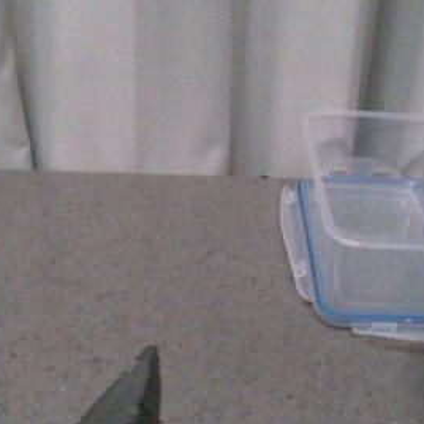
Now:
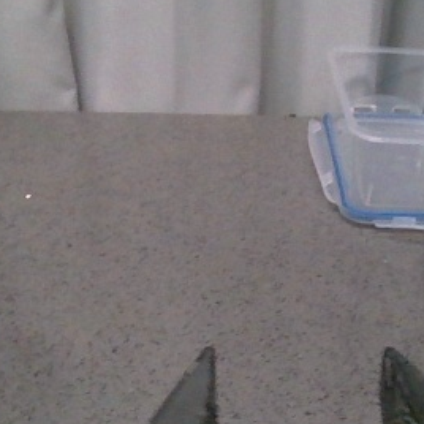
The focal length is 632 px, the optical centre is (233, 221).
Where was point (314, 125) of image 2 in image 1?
[287, 195]
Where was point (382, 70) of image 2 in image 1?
[359, 132]
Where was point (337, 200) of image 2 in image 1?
[311, 296]
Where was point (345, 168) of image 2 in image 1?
[320, 256]
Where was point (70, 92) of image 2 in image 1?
[23, 150]
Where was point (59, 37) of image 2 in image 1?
[9, 92]
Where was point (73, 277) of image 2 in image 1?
[15, 401]
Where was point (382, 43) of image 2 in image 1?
[360, 102]
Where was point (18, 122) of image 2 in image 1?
out of view
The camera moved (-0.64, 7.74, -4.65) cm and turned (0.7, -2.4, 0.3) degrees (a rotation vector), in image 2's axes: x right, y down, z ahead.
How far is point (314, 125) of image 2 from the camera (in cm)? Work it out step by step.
In image 1: (287, 195)
Lens distortion: small
Without the rotation = (287, 195) rotated by (-0.7, 2.4, -0.3) degrees = (314, 202)
Disparity in y = 202 - 125 = 77 px
Pixels from centre = 202 - 221 = -19 px
Depth = (focal length × move down - pixels from centre × move ahead) / disparity = (632 × 7.74 - (-19) × (-4.65)) / 77 = (4891.68 - 88.35) / 77 = 4803.33 / 77 = 62.4 cm
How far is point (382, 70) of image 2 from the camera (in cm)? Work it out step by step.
In image 1: (359, 132)
Lens distortion: small
Without the rotation = (359, 132) rotated by (-0.7, 2.4, -0.3) degrees = (386, 138)
Disparity in y = 138 - 70 = 68 px
Pixels from centre = 138 - 221 = -83 px
Depth = (focal length × move down - pixels from centre × move ahead) / disparity = (632 × 7.74 - (-83) × (-4.65)) / 68 = (4891.68 - 385.95) / 68 = 4505.73 / 68 = 66.3 cm
